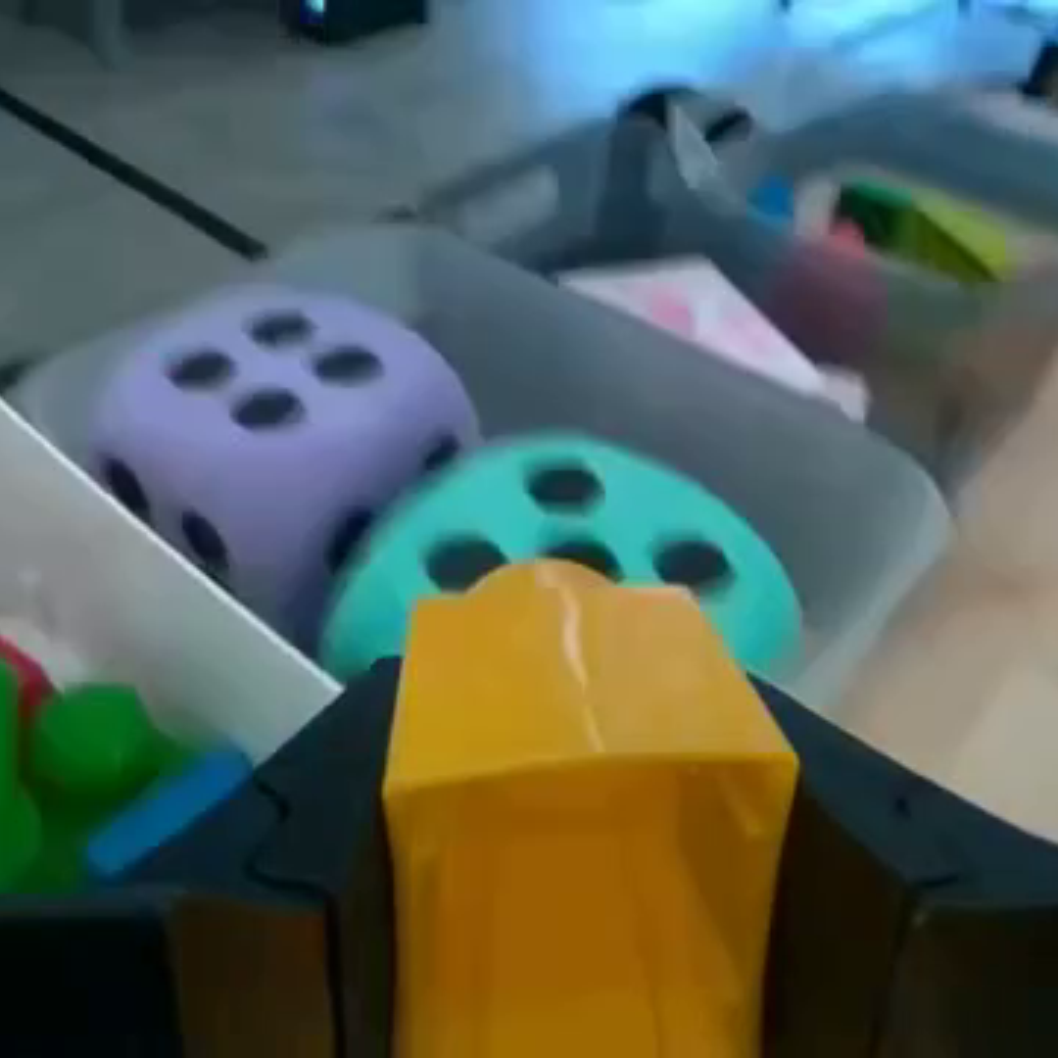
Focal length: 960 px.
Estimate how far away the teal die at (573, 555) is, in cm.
19.9
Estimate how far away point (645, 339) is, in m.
0.261
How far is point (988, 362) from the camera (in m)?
0.329
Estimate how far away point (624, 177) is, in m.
0.400
